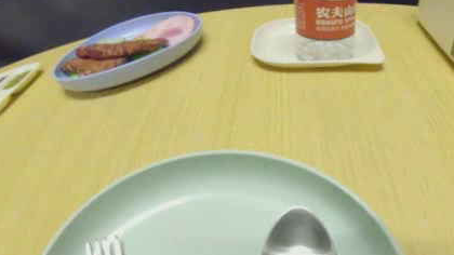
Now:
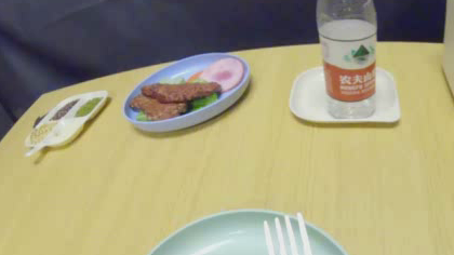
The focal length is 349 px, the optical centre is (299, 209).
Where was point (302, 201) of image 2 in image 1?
[276, 147]
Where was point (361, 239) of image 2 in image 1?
[367, 187]
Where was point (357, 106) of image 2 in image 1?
[333, 48]
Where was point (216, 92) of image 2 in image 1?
[163, 45]
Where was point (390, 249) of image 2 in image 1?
[408, 197]
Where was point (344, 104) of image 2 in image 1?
[318, 44]
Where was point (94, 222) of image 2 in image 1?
[12, 197]
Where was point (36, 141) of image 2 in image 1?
out of view
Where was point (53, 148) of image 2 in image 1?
out of view
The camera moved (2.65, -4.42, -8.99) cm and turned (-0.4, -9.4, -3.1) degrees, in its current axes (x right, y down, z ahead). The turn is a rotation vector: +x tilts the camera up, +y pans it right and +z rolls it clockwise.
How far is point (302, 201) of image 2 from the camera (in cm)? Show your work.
Same point in image 1: (276, 147)
Lens distortion: too large to triangulate
Estimated depth ~ 34.1 cm
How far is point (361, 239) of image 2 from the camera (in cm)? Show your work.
Same point in image 1: (367, 187)
Lens distortion: too large to triangulate
Estimated depth ~ 30.3 cm
